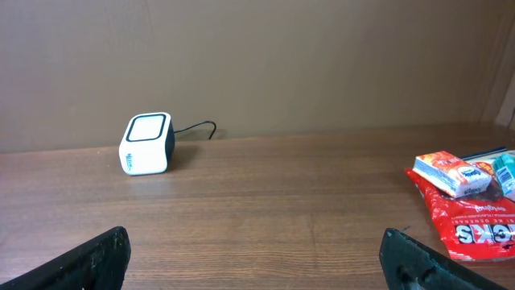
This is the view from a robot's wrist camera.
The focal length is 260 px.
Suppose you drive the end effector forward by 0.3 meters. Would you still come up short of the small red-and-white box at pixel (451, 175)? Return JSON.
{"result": false}

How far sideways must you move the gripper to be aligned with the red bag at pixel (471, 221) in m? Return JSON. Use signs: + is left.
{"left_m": -0.249}

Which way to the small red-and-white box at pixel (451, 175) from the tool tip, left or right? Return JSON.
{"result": "right"}

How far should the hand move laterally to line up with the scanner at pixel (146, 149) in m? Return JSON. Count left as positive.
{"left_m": 0.205}

